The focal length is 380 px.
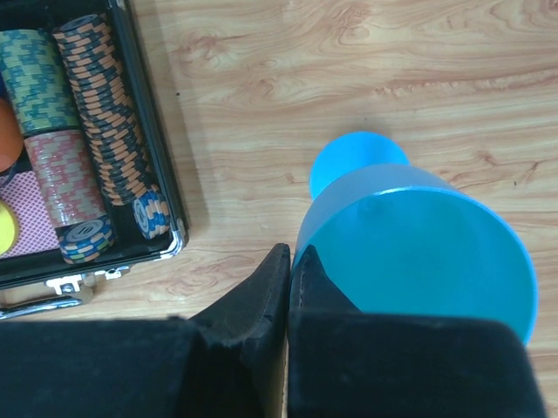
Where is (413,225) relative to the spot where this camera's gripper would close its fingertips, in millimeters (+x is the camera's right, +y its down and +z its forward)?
(56, -10, 14)

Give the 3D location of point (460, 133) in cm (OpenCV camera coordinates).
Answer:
(14.6, -6.1, 29.0)

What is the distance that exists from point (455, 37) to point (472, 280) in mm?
220

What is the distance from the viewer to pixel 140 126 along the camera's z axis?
0.937 feet

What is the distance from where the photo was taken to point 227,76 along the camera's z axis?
299 millimetres

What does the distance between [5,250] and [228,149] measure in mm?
195

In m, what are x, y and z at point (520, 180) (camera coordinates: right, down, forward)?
(0.199, -0.023, 0.292)

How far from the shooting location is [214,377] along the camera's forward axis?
4.8 centimetres

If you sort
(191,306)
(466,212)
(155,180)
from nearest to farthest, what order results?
(466,212) → (155,180) → (191,306)

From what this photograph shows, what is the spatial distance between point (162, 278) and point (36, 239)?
0.103 m

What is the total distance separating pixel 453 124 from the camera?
290 mm

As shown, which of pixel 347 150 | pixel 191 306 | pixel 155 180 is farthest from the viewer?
pixel 191 306

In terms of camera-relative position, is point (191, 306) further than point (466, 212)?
Yes

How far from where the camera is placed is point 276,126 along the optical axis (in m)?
0.303

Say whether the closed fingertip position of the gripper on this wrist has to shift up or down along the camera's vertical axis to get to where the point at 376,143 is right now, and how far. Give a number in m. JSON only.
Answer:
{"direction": "up", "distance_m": 0.065}

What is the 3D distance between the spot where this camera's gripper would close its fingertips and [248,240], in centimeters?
17.5

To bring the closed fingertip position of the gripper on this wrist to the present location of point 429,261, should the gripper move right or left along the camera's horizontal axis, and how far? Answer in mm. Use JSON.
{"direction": "right", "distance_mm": 61}

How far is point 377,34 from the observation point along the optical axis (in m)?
0.284

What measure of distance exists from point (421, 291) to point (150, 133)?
216 millimetres

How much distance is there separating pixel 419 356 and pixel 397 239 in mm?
143

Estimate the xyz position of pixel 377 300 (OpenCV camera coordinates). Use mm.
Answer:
(43, 40, 161)

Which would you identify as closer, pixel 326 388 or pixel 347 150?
pixel 326 388

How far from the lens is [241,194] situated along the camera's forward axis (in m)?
0.315

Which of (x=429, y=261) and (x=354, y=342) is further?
(x=429, y=261)

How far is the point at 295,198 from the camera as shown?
0.312 metres

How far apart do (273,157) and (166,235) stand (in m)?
0.104

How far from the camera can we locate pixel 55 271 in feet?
0.989
